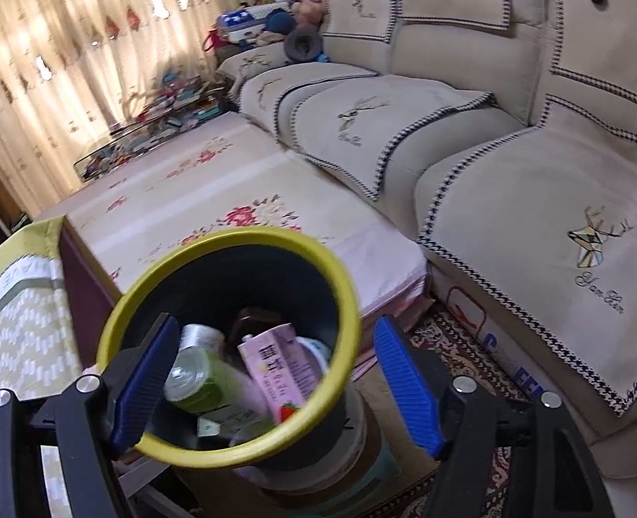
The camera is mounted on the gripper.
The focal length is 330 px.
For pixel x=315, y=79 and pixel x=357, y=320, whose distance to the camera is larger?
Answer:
Pixel x=315, y=79.
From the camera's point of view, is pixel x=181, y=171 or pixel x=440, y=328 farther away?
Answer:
Pixel x=181, y=171.
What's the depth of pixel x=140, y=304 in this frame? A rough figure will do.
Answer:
About 12 inches.
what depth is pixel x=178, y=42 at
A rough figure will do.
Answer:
About 79 inches.
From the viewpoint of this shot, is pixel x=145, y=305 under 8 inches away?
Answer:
No.
